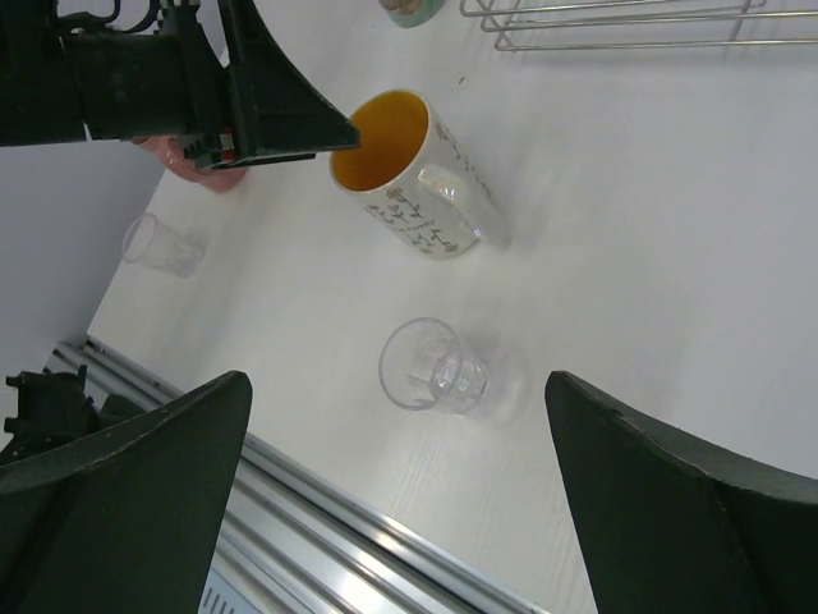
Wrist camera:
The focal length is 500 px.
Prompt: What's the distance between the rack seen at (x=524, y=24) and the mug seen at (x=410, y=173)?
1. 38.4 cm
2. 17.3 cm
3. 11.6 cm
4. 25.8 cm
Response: 4. 25.8 cm

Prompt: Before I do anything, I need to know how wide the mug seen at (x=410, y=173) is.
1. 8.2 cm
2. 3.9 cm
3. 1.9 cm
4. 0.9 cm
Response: 1. 8.2 cm

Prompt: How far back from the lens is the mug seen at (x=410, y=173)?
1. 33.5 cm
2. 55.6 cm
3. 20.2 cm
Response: 1. 33.5 cm

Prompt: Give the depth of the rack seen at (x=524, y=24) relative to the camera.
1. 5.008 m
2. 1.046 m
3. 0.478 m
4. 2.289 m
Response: 3. 0.478 m

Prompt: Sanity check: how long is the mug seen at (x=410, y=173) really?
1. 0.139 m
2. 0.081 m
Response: 1. 0.139 m

